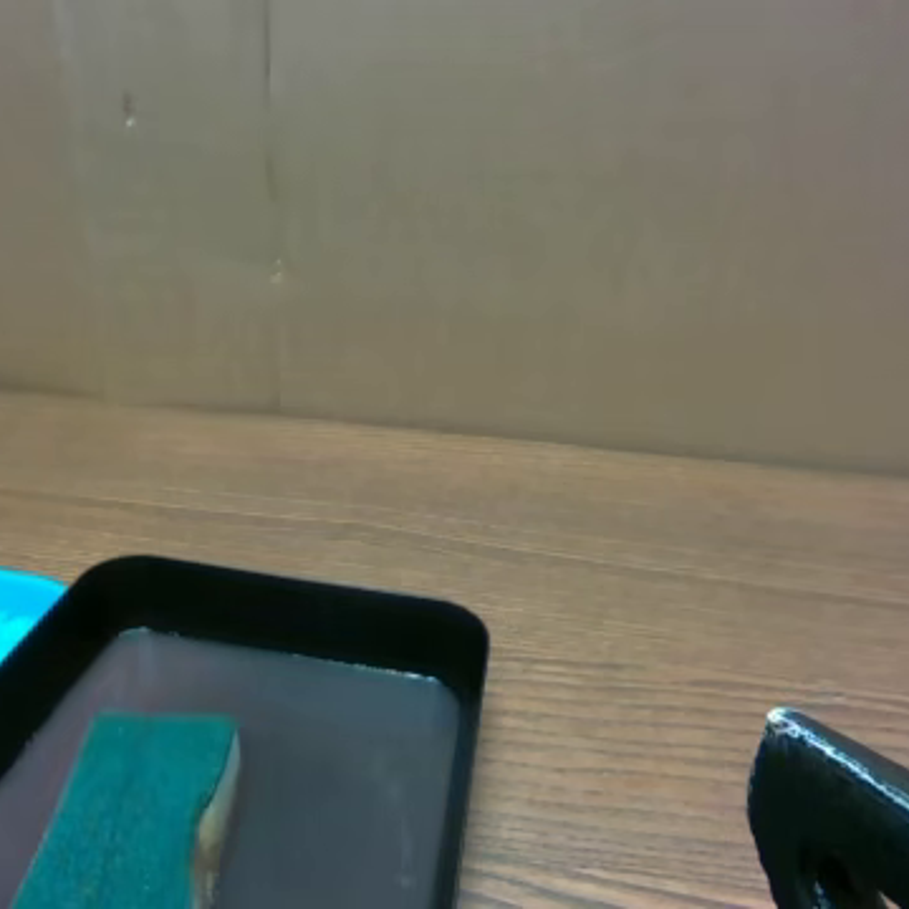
Aligning the TCP with the green sponge near column 135, row 842 requires a shift to the left.
To be aimed dead at the green sponge near column 135, row 842, I should move in my camera view down.
